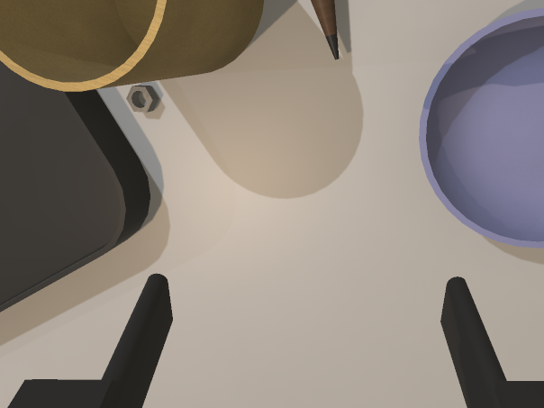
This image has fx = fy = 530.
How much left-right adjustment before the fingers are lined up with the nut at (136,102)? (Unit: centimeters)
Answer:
9.0cm left
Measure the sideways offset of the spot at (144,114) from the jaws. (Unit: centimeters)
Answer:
8.8cm left
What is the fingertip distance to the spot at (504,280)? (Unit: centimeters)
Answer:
16.4cm
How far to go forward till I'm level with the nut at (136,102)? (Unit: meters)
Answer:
0.165m
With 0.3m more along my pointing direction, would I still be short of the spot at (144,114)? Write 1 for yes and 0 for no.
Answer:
0
